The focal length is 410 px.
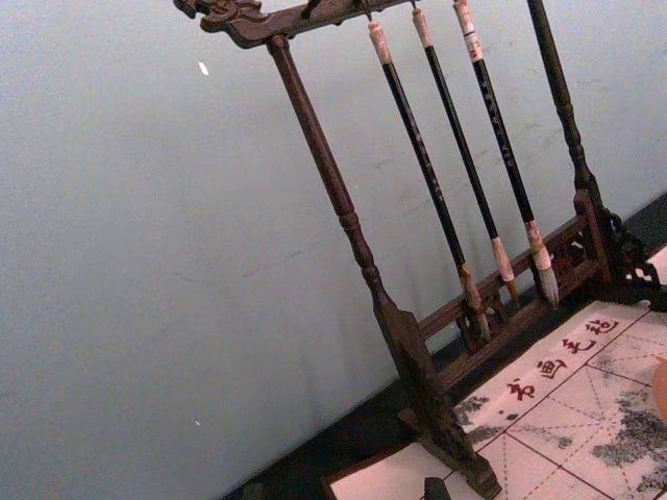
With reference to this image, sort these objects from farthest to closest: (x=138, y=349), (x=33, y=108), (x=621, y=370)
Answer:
(x=138, y=349), (x=33, y=108), (x=621, y=370)

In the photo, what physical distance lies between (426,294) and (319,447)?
0.19 metres

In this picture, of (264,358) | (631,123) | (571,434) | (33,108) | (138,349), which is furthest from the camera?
(631,123)

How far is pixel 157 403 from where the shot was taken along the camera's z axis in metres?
0.37

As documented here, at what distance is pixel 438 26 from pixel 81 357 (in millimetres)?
434

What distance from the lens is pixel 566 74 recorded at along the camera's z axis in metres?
0.45

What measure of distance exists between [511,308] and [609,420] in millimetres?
101

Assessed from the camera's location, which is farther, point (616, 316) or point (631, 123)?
point (631, 123)

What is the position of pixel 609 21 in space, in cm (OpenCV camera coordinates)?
(31.0, -25.1, 46.0)

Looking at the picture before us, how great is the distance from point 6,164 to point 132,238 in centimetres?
9.8

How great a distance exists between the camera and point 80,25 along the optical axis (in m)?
0.29

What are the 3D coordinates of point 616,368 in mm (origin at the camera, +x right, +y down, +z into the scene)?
(187, 83, 270)

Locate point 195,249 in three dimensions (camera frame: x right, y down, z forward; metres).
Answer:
(-0.120, 0.005, 0.353)

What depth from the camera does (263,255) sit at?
373 millimetres

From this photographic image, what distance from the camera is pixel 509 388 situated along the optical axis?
28.8cm

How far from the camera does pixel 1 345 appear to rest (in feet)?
1.04

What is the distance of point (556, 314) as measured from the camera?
0.34 meters

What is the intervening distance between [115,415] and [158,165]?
0.726ft

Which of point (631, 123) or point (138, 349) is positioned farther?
point (631, 123)

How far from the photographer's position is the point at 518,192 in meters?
0.30

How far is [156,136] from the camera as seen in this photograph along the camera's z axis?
32.5cm

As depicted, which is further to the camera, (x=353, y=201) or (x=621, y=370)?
(x=353, y=201)

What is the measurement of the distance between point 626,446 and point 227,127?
1.137 ft
